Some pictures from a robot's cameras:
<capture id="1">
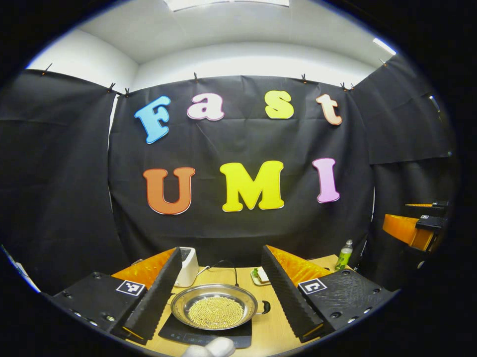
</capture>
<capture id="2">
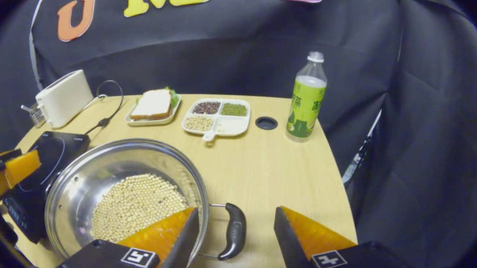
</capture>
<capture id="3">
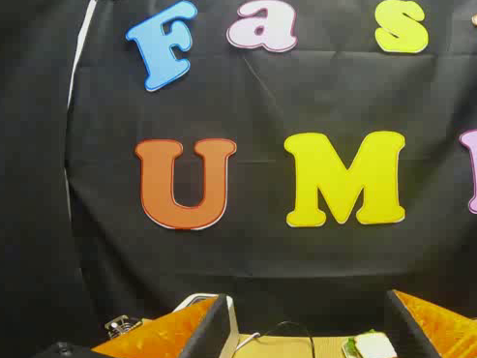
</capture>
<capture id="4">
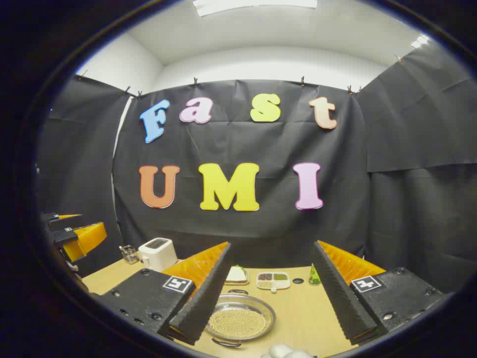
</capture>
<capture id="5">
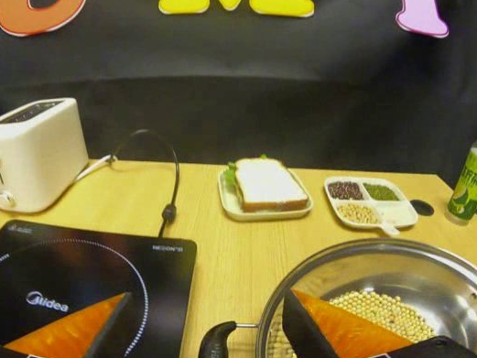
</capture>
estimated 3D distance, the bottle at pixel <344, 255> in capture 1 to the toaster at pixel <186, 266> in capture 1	0.687 m
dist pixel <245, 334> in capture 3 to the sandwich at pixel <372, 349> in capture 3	0.343 m
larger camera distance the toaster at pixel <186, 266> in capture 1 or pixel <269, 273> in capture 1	the toaster at pixel <186, 266> in capture 1
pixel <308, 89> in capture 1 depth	0.851 m
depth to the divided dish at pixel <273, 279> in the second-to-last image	0.598 m
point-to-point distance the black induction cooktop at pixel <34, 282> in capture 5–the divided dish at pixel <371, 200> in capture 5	0.472 m
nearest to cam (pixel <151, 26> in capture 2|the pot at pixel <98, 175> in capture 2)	the pot at pixel <98, 175> in capture 2
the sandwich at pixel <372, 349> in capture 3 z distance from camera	0.552 m
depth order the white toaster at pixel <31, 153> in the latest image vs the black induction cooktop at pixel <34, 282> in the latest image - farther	the white toaster
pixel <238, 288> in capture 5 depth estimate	0.299 m
